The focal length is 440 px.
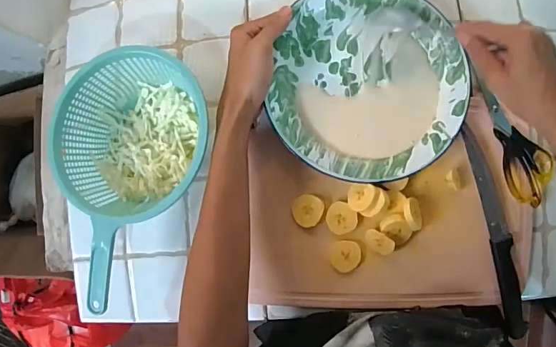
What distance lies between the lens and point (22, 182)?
2.731 ft

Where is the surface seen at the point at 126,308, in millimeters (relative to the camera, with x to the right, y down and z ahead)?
(-187, 159, 494)

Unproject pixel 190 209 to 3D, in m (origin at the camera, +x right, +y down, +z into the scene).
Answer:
(-0.100, 0.040, 0.492)

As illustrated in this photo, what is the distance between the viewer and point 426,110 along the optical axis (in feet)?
1.459

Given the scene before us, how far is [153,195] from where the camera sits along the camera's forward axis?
1.511ft

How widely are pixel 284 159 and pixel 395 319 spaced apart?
0.667 ft

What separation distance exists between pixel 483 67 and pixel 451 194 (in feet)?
0.511

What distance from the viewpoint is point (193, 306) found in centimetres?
37.4

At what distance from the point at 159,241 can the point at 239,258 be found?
13.3 cm

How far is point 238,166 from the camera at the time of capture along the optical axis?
423 mm

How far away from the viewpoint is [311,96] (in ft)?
1.523

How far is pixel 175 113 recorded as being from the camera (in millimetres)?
474

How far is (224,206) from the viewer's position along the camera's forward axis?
1.321ft

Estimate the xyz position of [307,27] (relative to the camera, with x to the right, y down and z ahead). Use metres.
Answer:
(0.029, -0.158, 0.451)

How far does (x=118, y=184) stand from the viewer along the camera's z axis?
478 millimetres
